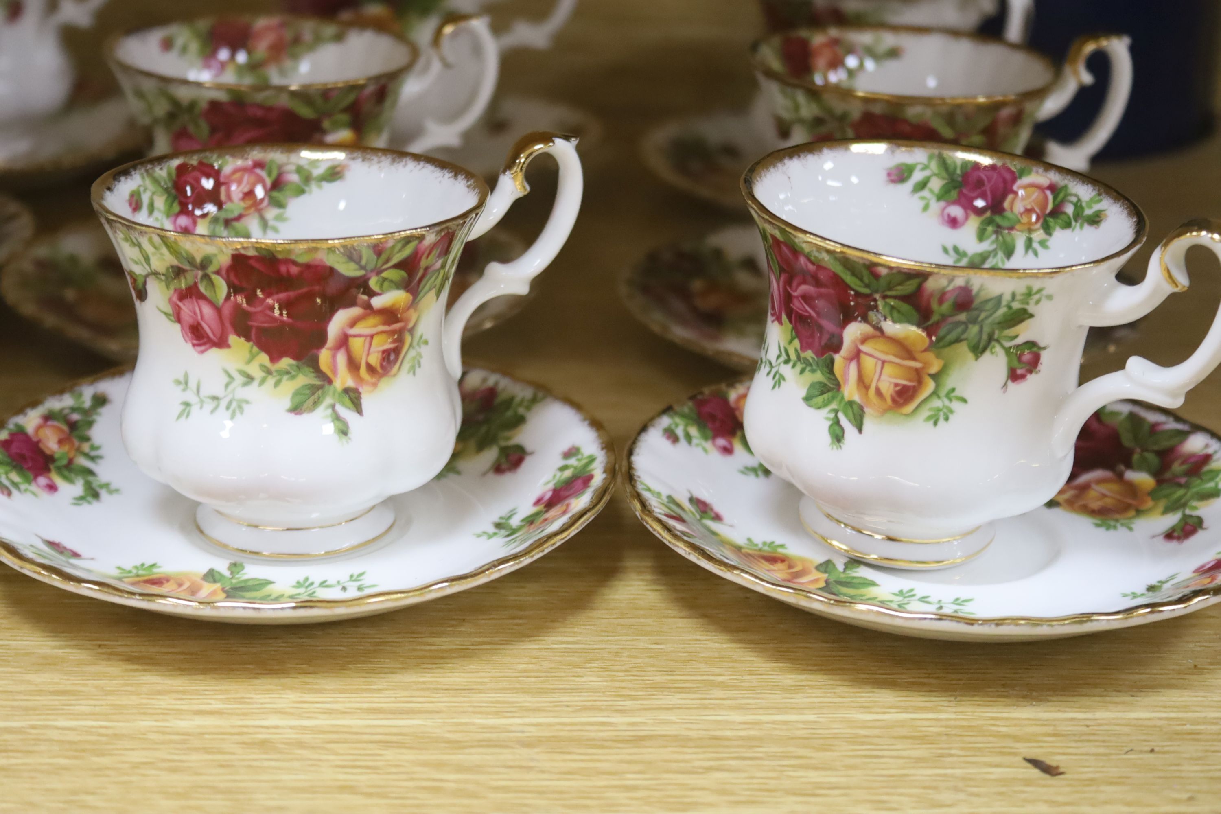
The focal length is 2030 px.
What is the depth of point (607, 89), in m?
0.754
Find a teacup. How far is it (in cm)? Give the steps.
Pixel: (305, 327)
Edges: (181, 492), (532, 133)
Size in the image = √((532 - 181)² + (492 - 133)²) = 502 px
Actual size ≈ 10.9 cm
Distance from the camera = focal length × actual size / size in the image = 2030 × 10.9 / 502 = 44.1 cm
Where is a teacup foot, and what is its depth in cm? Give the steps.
Pixel: (293, 538)
Edges: (200, 533), (393, 524)
Size in the image = √((393 - 200)² + (533 - 524)²) = 193 px
Actual size ≈ 4.3 cm
Distance from the camera = focal length × actual size / size in the image = 2030 × 4.3 / 193 = 45.2 cm
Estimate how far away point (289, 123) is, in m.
0.526
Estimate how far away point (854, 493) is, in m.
0.443
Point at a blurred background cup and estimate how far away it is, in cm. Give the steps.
Pixel: (932, 88)
Edges: (756, 73), (1126, 99)
Size in the image = √((1126 - 756)² + (99 - 73)²) = 371 px
Actual size ≈ 10.3 cm
Distance from the camera = focal length × actual size / size in the image = 2030 × 10.3 / 371 = 56.4 cm
